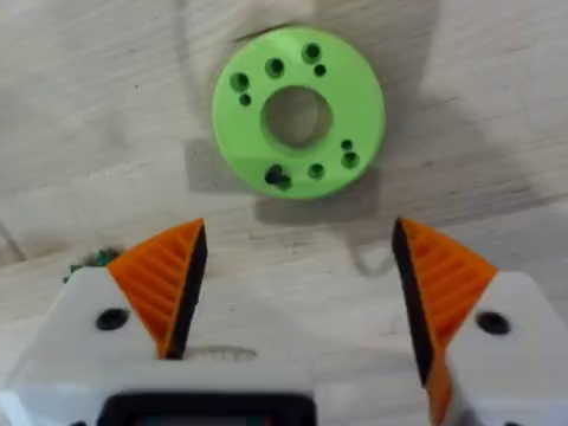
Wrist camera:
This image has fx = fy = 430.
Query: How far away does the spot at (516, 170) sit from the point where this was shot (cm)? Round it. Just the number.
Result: 24
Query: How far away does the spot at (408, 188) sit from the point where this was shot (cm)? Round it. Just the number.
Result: 25
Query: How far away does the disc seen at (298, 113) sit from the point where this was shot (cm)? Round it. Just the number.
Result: 24
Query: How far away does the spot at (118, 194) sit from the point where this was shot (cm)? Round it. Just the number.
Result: 27
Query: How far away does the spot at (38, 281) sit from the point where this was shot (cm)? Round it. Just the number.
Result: 32
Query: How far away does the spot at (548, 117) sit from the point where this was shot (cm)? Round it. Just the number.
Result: 22
